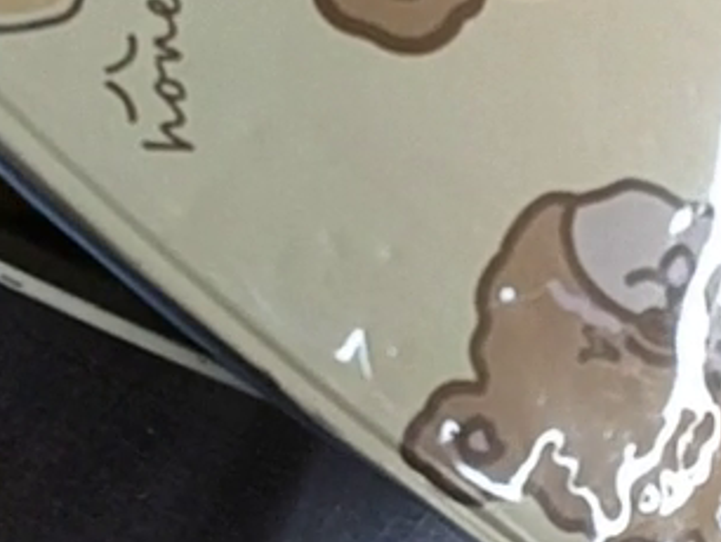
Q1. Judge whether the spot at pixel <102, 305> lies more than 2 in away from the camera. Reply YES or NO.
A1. YES.

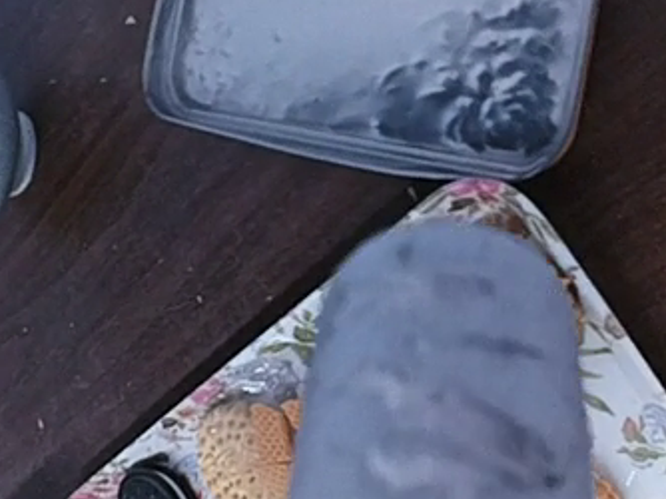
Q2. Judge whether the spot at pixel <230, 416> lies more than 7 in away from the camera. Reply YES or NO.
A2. YES.

